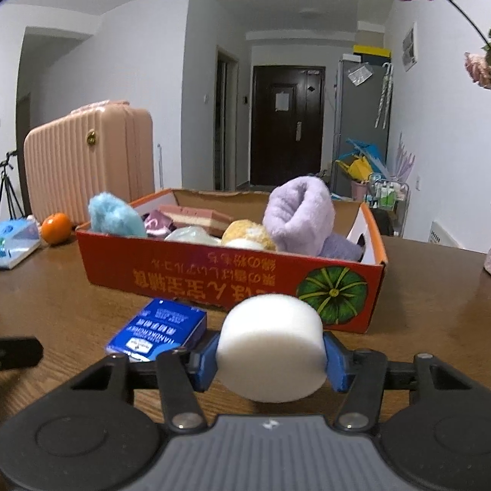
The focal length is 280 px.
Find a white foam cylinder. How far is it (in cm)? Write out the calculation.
Location: (271, 352)
Endpoints: (217, 348), (324, 348)
Span in the image = 324 - 217 = 107 px
Physical span: about 4.6 cm
Depth = focal length * physical span / span in the image = 280 * 4.6 / 107 = 12.0 cm
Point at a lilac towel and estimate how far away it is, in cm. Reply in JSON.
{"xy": [299, 213], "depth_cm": 24.3}
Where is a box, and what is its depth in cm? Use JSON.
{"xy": [166, 324], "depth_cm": 20.3}
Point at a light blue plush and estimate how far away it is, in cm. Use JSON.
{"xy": [111, 214], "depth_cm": 24.3}
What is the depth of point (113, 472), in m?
0.036
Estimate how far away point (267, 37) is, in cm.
327.6
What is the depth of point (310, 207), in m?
0.247
